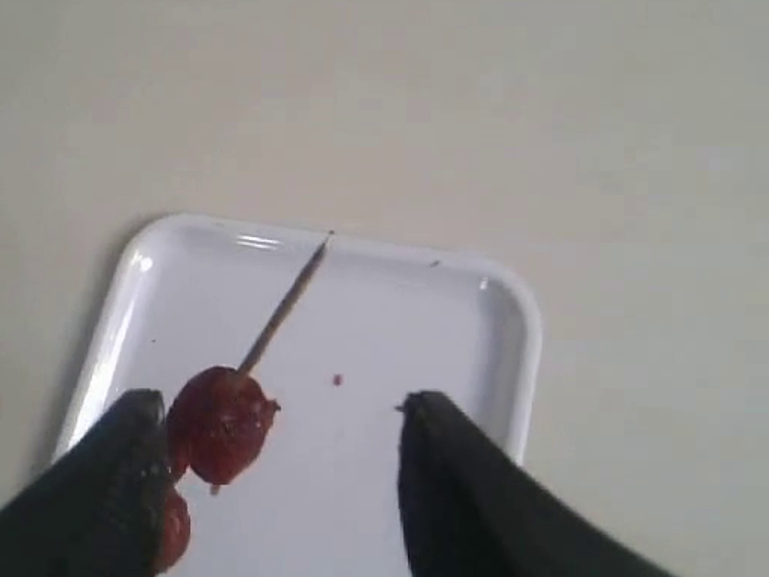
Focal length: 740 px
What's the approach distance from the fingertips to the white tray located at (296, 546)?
Something like 14.3 cm.
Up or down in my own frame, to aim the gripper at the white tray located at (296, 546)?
You'd move down.
